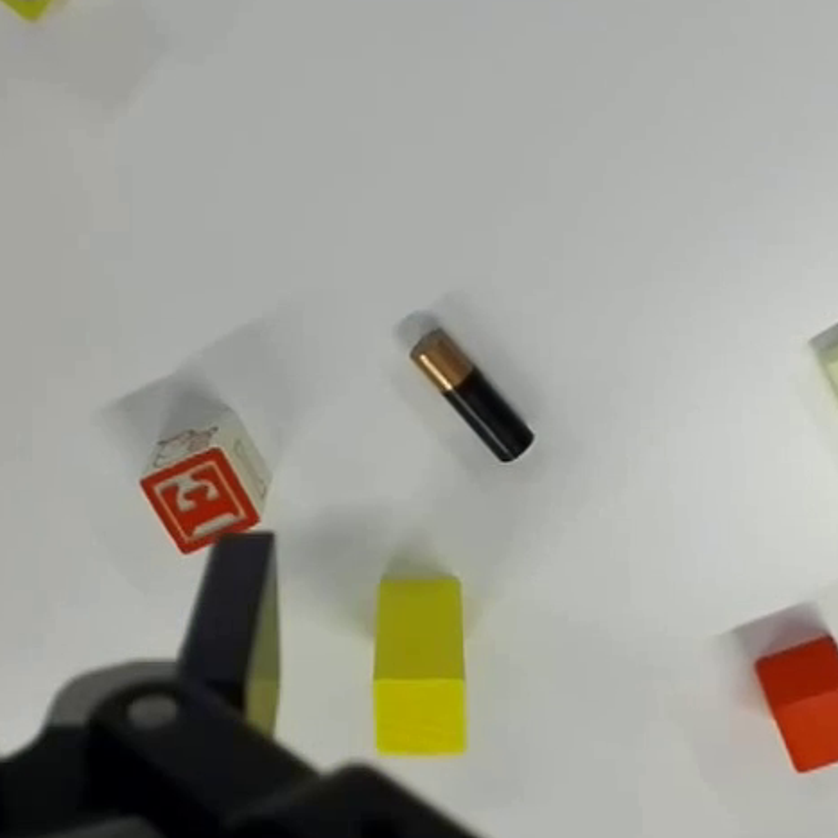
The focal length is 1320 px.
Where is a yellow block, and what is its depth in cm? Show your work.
Location: (420, 607)
Edge pixels: (375, 666), (463, 666)
Apparent size = 463 - 375 = 88 px
Actual size: about 2.7 cm
Distance from the camera = focal length * actual size / apparent size = 1320 * 2.7 / 88 = 40.5 cm
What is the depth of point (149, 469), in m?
0.407
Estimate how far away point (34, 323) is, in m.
0.417
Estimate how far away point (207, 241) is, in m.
0.404
